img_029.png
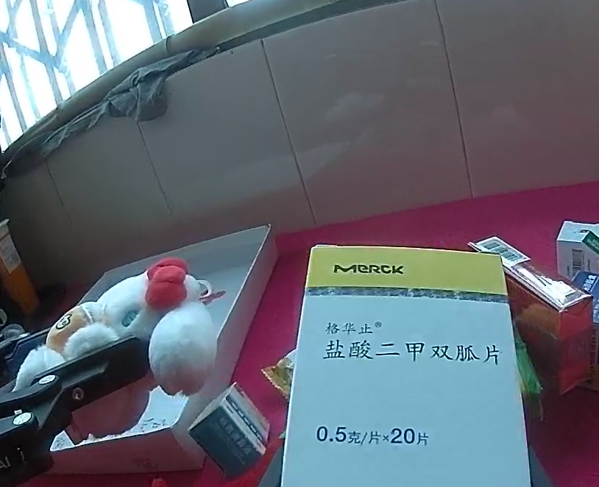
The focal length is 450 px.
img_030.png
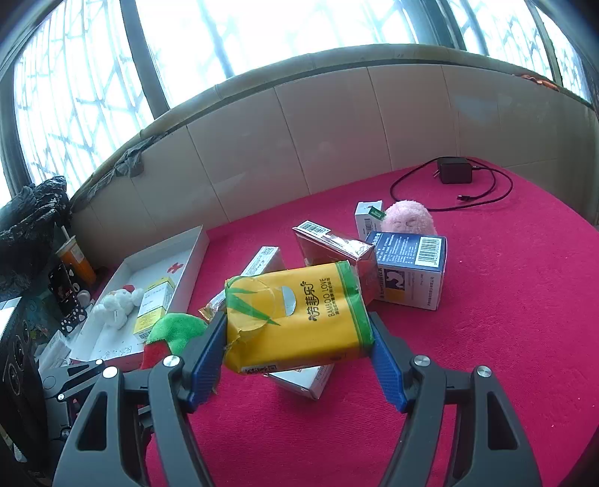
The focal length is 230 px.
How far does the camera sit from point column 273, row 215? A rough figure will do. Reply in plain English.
From the lens, point column 273, row 215 is about 19 inches away.
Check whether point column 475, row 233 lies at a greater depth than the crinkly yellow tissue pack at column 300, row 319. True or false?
True
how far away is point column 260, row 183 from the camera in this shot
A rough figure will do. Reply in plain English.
The distance between the camera and point column 260, row 183 comes out to 19 inches.
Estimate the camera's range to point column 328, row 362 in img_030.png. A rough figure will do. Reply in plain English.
In camera coordinates, point column 328, row 362 in img_030.png has a depth of 4 inches.
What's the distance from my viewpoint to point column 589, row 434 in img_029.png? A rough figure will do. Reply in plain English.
Point column 589, row 434 in img_029.png lies at roughly 7 inches from the camera.
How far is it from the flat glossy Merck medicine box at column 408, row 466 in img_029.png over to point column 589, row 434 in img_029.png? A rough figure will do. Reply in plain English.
The flat glossy Merck medicine box at column 408, row 466 in img_029.png and point column 589, row 434 in img_029.png are 7 inches apart.
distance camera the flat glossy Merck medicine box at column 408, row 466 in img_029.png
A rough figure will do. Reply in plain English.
The z-distance from the camera to the flat glossy Merck medicine box at column 408, row 466 in img_029.png is 3 inches.
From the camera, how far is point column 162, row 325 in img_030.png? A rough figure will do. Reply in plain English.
Point column 162, row 325 in img_030.png is at a depth of 5 inches.
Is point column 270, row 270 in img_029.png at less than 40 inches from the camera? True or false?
True
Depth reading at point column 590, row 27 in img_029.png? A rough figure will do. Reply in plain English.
The distance between the camera and point column 590, row 27 in img_029.png comes out to 16 inches.
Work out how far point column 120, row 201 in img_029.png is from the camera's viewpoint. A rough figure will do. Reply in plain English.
Point column 120, row 201 in img_029.png has a depth from the camera of 26 inches.
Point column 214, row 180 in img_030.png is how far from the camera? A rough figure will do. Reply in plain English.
Point column 214, row 180 in img_030.png has a depth from the camera of 19 inches.
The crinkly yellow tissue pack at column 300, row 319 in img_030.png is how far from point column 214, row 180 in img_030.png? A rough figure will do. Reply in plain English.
The vector from point column 214, row 180 in img_030.png to the crinkly yellow tissue pack at column 300, row 319 in img_030.png has a length of 18 inches.
